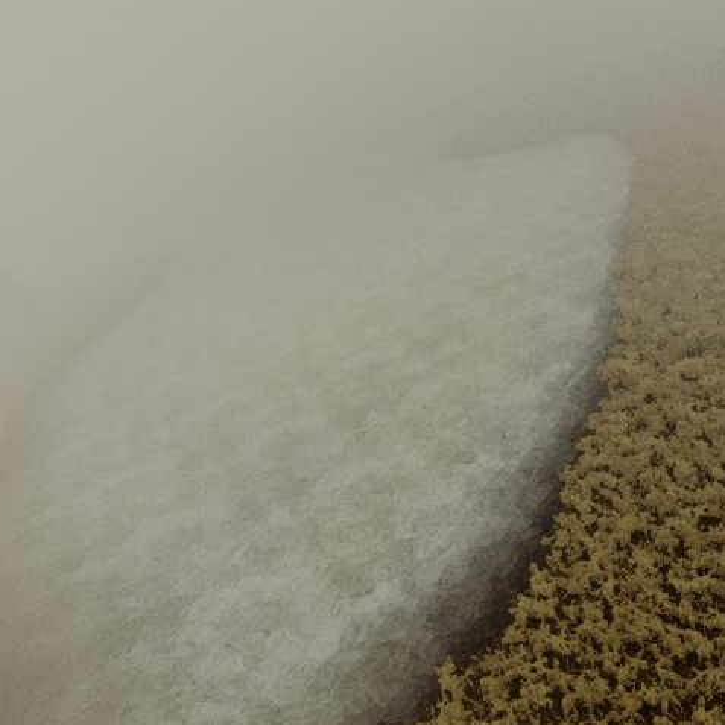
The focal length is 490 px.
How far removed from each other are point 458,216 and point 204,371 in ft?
70.3

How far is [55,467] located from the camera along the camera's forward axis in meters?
24.2

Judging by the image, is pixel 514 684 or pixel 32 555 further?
pixel 32 555

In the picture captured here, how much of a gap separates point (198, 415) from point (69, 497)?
239 inches

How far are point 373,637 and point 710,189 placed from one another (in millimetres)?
26655

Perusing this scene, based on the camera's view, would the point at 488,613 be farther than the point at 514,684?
Yes

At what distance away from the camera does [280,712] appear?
11.4 meters

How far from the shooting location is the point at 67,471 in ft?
77.2

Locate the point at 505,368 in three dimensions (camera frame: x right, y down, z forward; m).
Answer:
(5.68, 0.22, 18.94)

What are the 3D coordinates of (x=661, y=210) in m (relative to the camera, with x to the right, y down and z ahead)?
(15.23, -7.74, 23.65)

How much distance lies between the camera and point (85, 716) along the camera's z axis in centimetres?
1300

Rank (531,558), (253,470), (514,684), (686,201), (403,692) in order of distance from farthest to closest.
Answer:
(686,201)
(253,470)
(531,558)
(403,692)
(514,684)

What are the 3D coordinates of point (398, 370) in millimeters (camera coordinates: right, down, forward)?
(1662, 308, 21491)

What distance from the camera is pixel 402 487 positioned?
15.8 metres

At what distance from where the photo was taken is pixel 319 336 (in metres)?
27.0

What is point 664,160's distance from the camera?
93.3ft

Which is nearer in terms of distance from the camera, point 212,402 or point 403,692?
point 403,692

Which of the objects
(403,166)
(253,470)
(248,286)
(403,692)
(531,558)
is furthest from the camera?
(403,166)

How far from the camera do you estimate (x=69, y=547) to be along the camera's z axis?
18.8 metres
